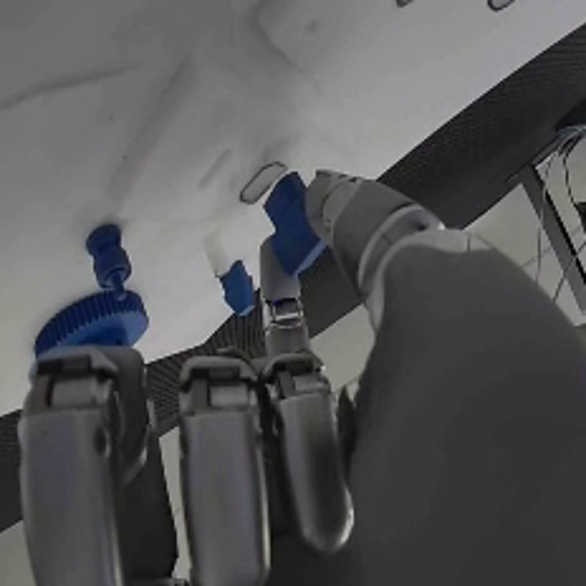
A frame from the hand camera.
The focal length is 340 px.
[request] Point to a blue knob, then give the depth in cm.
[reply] 104,248, 12 cm
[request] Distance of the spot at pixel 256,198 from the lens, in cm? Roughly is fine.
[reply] By my estimate, the spot at pixel 256,198 is 16 cm from the camera.
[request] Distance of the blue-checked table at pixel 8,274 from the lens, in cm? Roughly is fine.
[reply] I don't see the blue-checked table anywhere in the frame.
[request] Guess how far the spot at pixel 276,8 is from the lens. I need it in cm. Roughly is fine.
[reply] The distance between the lens and the spot at pixel 276,8 is 8 cm.
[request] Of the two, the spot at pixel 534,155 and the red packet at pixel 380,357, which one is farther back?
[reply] The camera can't see the red packet from here.
